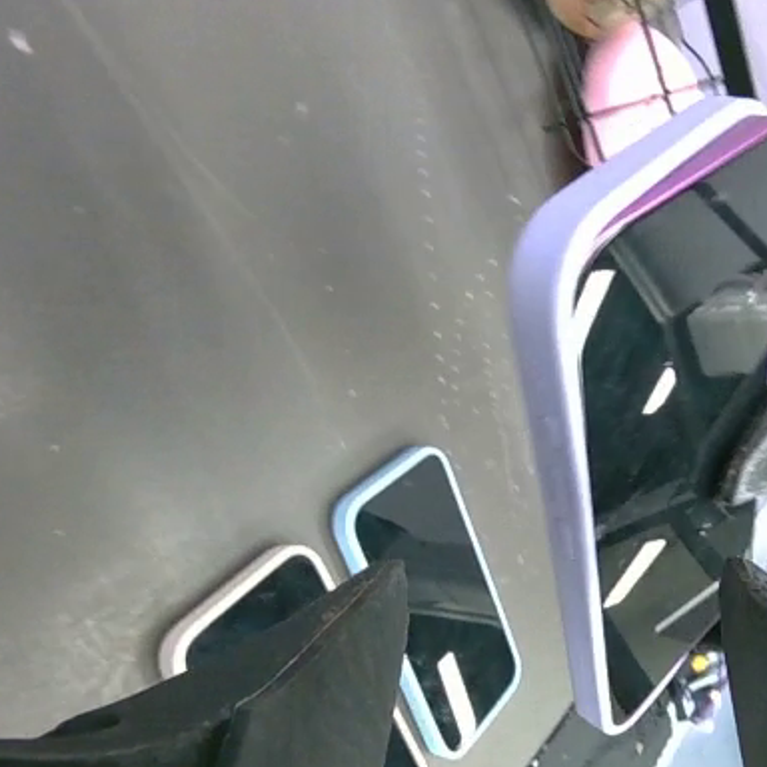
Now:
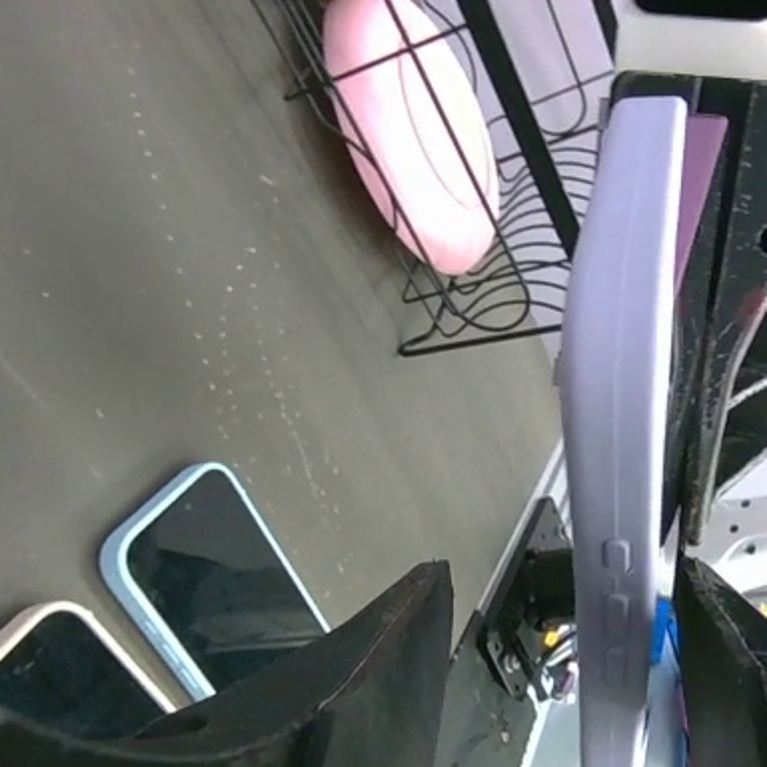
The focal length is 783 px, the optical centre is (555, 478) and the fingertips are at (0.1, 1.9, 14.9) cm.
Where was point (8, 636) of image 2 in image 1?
[259, 566]
